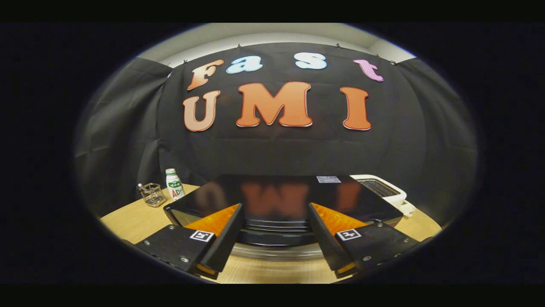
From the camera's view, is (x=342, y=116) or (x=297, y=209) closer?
(x=297, y=209)

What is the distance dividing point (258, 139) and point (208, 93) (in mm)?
481

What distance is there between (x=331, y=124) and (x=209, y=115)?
69.4cm

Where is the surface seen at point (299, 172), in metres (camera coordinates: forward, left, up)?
(0.719, -0.120, -0.079)

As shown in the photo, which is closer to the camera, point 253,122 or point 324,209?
point 324,209

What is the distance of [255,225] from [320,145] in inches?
24.14

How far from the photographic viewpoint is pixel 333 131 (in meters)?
0.652

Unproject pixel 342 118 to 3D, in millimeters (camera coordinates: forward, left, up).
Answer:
(630, -338, 240)

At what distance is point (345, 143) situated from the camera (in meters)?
0.654

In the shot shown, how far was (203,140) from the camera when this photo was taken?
2.544 feet

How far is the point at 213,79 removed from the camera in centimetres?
68.8

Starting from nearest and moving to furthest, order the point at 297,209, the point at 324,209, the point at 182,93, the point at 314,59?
the point at 324,209 < the point at 297,209 < the point at 314,59 < the point at 182,93

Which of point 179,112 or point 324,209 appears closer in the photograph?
point 324,209

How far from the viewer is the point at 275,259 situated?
0.182 m

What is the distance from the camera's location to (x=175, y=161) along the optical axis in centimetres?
82.0

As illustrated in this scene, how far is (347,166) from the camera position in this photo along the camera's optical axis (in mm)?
674

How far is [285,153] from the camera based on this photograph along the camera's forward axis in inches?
28.04

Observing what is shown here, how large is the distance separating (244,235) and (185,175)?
929mm

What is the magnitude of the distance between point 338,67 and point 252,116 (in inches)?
23.93

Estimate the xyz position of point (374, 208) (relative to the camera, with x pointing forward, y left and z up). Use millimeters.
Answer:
(151, -141, -81)

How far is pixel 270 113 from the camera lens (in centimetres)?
68.2

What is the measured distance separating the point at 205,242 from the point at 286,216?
11.4cm

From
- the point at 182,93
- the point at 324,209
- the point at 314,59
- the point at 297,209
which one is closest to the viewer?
the point at 324,209
